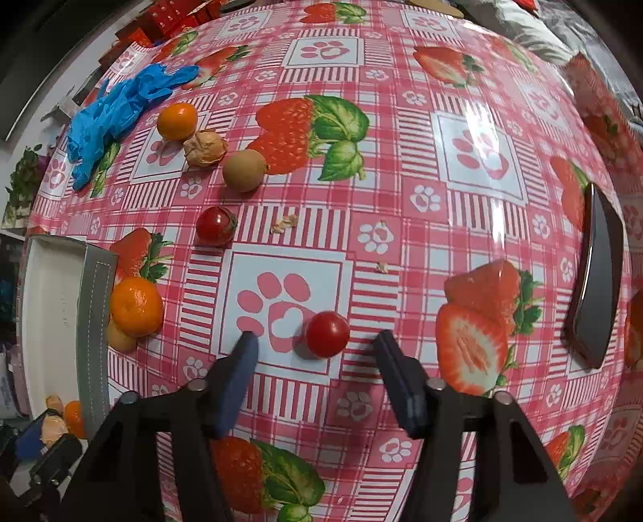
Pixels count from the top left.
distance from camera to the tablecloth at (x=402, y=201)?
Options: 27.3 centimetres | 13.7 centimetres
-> 13.7 centimetres
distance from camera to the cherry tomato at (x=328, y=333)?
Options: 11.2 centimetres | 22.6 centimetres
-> 11.2 centimetres
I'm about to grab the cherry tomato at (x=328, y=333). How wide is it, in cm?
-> 2.4 centimetres
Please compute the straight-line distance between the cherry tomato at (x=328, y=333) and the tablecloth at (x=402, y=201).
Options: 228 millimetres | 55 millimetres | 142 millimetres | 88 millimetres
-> 88 millimetres
